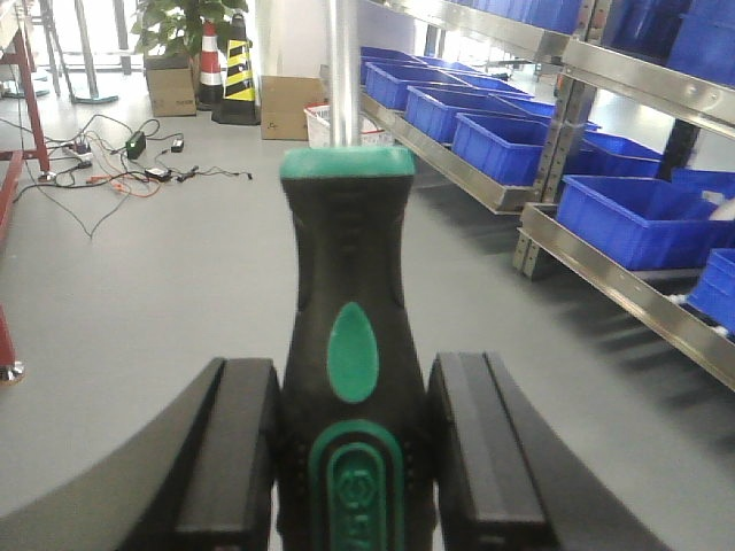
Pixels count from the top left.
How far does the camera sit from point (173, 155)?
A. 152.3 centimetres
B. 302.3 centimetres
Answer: B. 302.3 centimetres
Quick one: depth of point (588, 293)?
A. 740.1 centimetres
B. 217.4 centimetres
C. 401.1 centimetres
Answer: B. 217.4 centimetres
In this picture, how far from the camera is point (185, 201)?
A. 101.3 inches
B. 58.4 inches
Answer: A. 101.3 inches
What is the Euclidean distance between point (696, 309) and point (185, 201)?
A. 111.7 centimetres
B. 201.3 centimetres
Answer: B. 201.3 centimetres
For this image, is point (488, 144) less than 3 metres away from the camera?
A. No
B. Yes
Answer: B. Yes
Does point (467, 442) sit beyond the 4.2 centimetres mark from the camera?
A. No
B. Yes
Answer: B. Yes
